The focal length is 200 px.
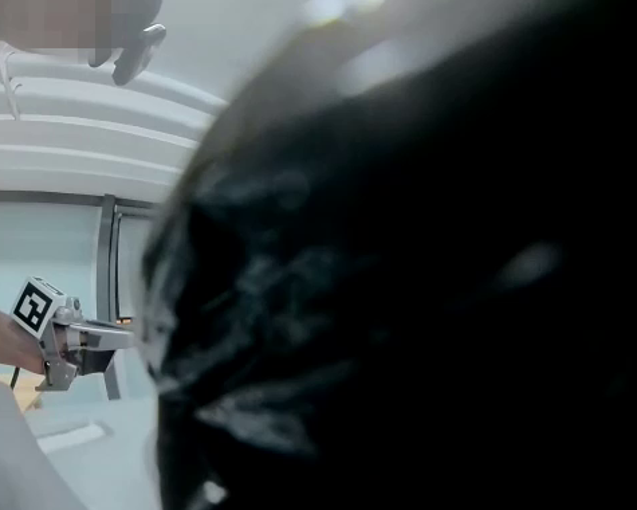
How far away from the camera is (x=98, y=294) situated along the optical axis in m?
0.796

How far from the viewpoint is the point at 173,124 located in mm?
857

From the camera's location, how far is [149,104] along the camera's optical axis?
67.7 centimetres

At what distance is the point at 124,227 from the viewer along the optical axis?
1.080 metres

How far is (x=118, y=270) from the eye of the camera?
1024 mm

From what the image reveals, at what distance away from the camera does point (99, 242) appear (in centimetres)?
85.8

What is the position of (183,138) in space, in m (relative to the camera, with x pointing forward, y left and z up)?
(0.985, 0.798, 0.737)

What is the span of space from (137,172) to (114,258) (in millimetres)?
602

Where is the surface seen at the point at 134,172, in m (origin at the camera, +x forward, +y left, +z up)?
(0.908, 1.113, 0.548)

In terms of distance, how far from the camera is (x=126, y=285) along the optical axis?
1060 mm

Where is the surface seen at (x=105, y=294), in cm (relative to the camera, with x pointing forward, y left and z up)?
(82.8, 131.7, -22.7)

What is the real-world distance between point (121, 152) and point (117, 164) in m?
0.082

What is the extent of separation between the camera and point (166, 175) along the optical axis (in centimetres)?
108.6

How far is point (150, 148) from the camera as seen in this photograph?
0.938 m
